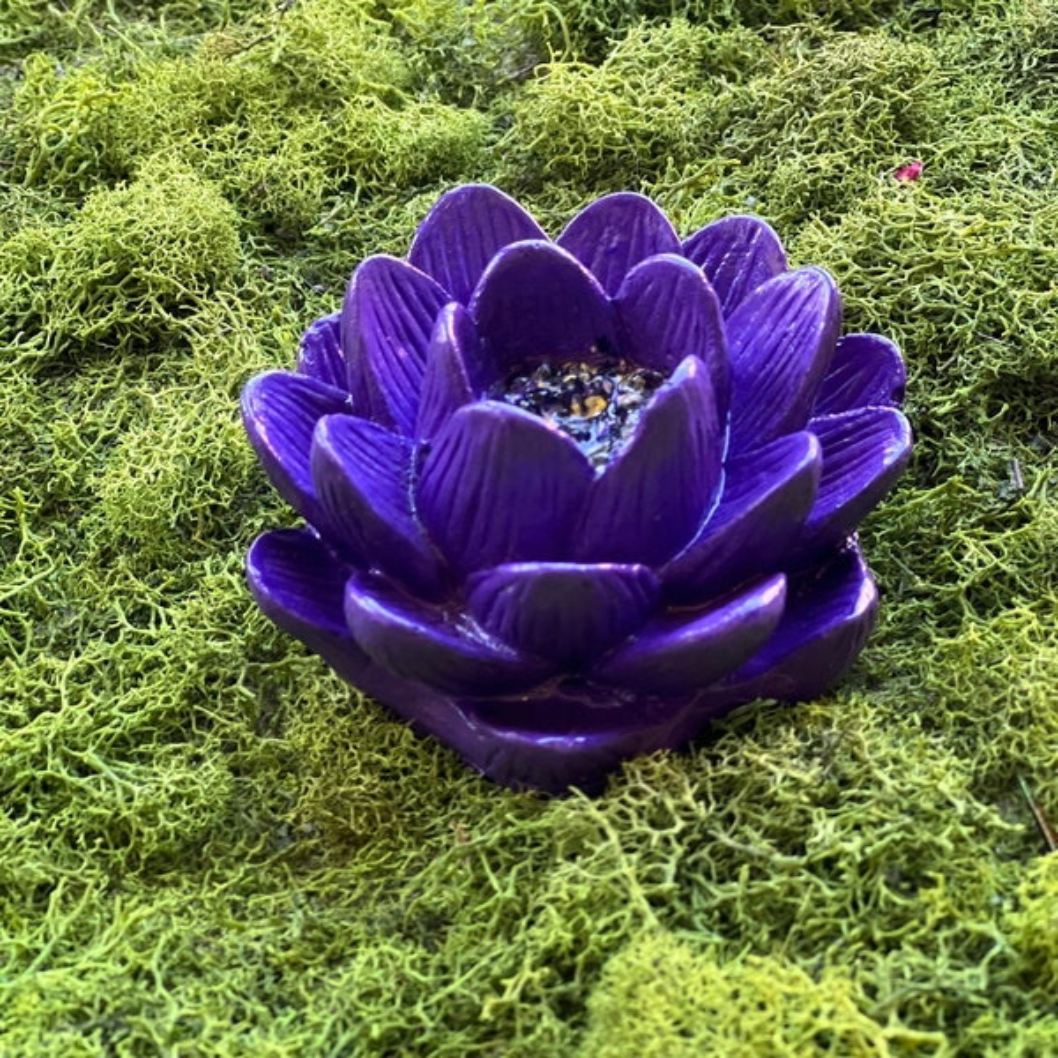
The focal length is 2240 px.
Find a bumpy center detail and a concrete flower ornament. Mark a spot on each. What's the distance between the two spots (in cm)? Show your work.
Bumpy center detail: at (584, 401), depth: about 39.4 cm
Concrete flower ornament: at (577, 482), depth: about 36.2 cm
Offset across the image: about 1.5 cm
Depth offset = 39.4 - 36.2 = 3.2 cm
Straight-line distance = sqrt(offset across the image^2 + depth offset^2) = sqrt(1.5^2 + 3.2^2) = 3.5 cm
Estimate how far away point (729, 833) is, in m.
0.37
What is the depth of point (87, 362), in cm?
48.2
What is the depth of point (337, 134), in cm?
51.3
